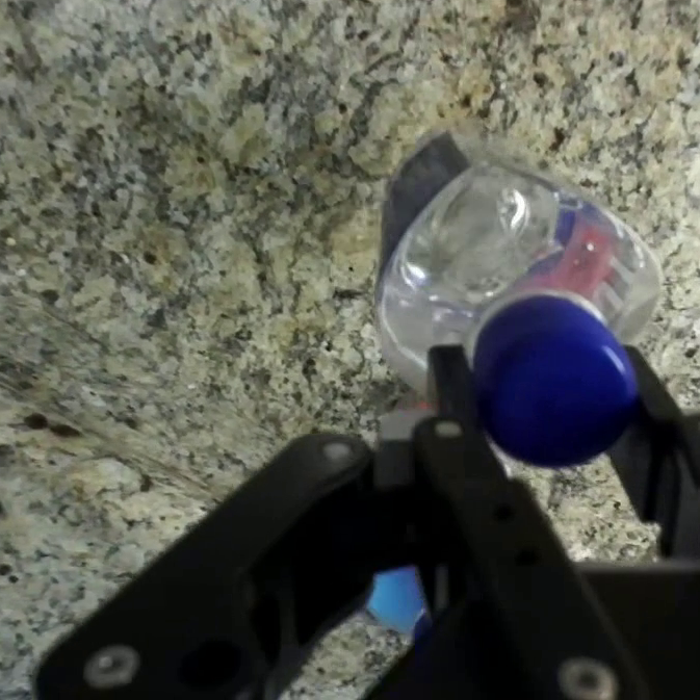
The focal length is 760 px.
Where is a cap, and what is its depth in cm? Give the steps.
Location: (552, 373)
Opposite edges: (516, 302), (585, 461)
Size in the image = √((585 − 516)² + (461 − 302)²) = 173 px
True size ≈ 3.4 cm
Distance from the camera = focal length × true size / size in the image = 760 × 3.4 / 173 = 14.9 cm
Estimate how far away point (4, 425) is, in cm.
30.0
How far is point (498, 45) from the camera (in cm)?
35.3
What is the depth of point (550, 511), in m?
0.437
